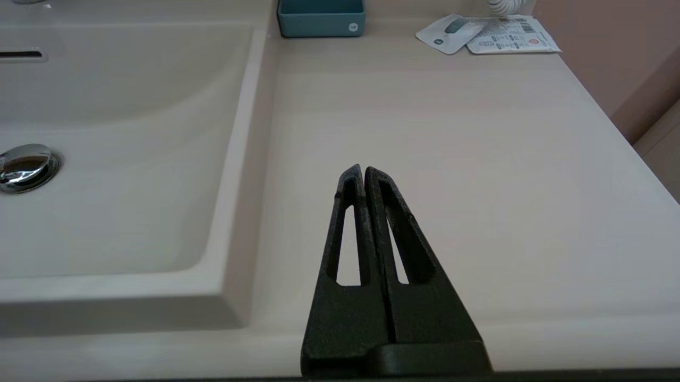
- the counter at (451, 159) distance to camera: 34 centimeters
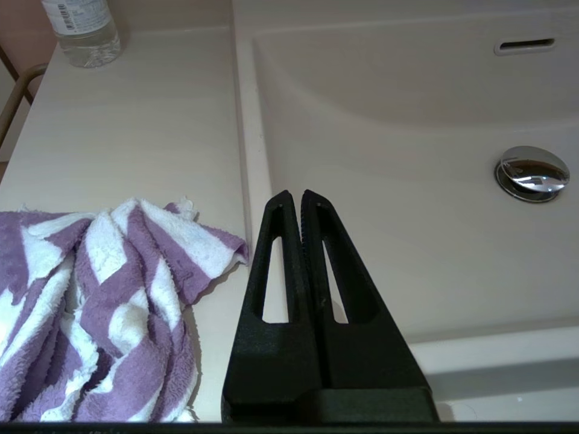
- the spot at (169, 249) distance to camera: 26 centimeters
